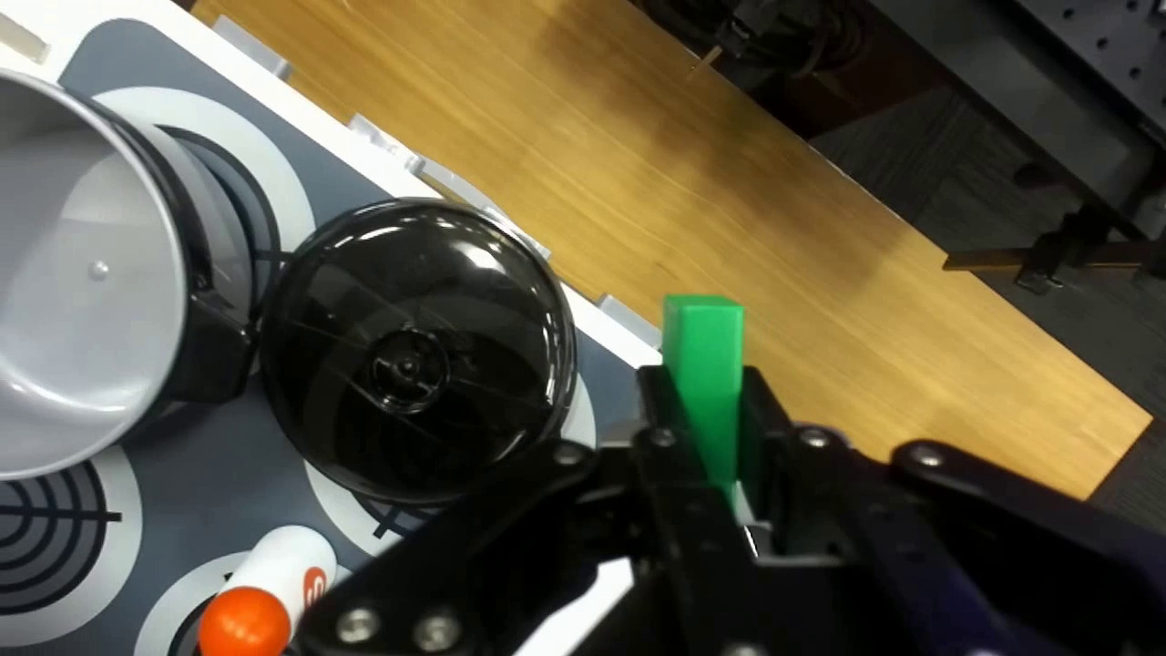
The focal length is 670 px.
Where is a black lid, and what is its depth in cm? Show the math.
Location: (419, 340)
Endpoints: (284, 431), (542, 259)
Span in the image = sqrt((542 - 284)^2 + (431 - 259)^2) = 310 px
Actual span: about 12.0 cm
Depth = focal length * actual span / span in the image = 670 * 12.0 / 310 = 25.9 cm
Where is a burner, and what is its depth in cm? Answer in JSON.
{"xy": [70, 511], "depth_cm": 26.9}
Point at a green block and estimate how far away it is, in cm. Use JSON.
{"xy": [702, 317], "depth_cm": 15.5}
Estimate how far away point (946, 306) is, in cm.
80.9
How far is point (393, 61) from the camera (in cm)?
73.6
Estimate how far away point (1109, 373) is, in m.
1.191
